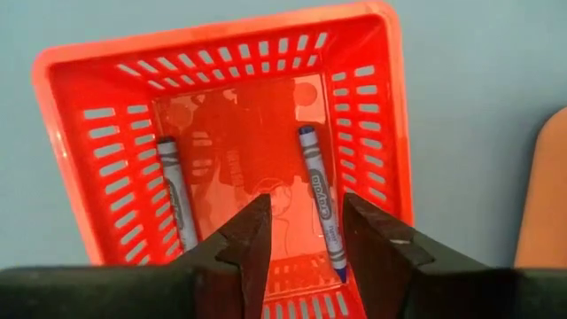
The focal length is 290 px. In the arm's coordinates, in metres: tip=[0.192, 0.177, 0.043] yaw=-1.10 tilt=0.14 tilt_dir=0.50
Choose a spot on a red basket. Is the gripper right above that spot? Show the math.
Red basket: pixel (221, 84)
Where the gripper would land: (303, 176)
Error right in the image ≈ -0.040 m
Error up in the image ≈ 0.046 m
Image right, in the arm's axes = (cos(yaw), sin(yaw)) = (cos(-1.10), sin(-1.10)) = (0.454, -0.891)
Image up, in the arm's axes = (-sin(yaw), cos(yaw)) = (0.891, 0.454)
Move = error right × image right + error up × image up = -0.040 × (0.454, -0.891) + 0.046 × (0.891, 0.454) = (0.023, 0.057) m
Target = tip + move = (0.192, 0.177) + (0.023, 0.057) = (0.215, 0.234) m
Length of the move = √(0.023² + 0.057²) = 0.061 m
Lined up (within 0.02 m)? 0.061 ≥ 0.02, so no
